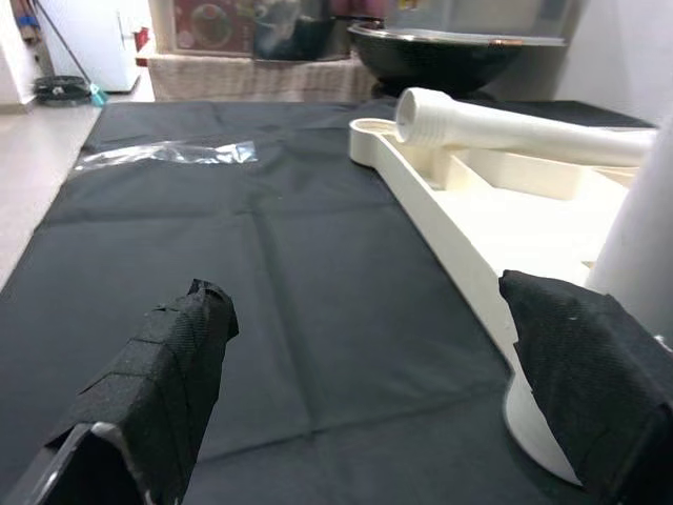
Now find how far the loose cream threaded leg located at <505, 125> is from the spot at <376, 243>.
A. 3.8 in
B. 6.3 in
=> B.
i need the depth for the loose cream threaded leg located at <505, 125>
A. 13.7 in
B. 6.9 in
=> A.
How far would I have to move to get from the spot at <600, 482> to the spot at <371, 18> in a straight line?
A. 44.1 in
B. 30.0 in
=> A.
